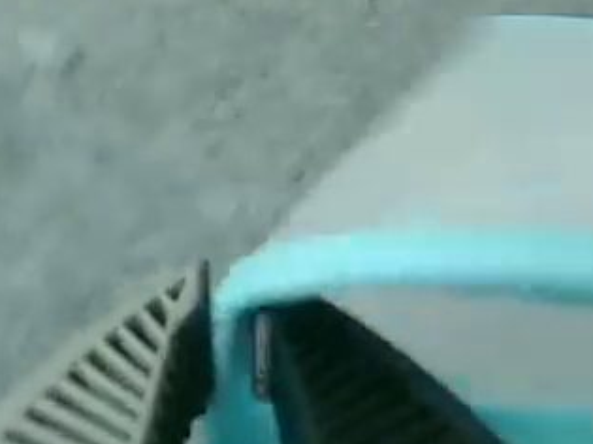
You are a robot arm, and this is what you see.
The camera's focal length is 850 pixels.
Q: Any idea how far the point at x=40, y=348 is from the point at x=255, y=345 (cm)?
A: 12.5 cm
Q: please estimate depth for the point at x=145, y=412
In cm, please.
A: 9.7 cm
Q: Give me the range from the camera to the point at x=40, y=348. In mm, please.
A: 229 mm
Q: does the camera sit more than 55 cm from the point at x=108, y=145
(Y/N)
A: N
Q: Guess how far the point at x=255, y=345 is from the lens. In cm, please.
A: 12.2 cm
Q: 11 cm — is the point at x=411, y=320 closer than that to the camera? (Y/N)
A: N
